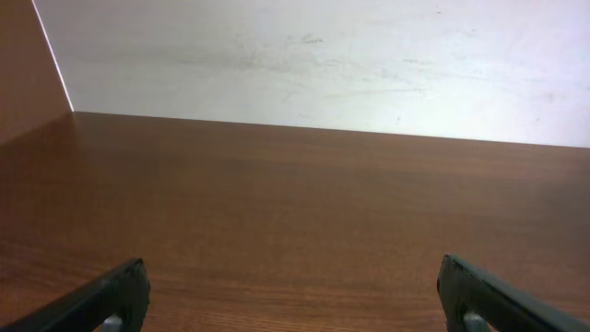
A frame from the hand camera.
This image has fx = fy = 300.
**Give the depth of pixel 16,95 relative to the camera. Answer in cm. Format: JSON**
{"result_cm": 57.5}

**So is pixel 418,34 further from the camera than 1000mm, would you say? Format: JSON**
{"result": false}

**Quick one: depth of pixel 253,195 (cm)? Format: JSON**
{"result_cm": 42.9}

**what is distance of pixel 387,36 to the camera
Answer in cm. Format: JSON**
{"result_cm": 53.8}

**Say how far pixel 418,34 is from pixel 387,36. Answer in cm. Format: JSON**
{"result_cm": 5.3}

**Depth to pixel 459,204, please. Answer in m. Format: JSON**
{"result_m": 0.424}

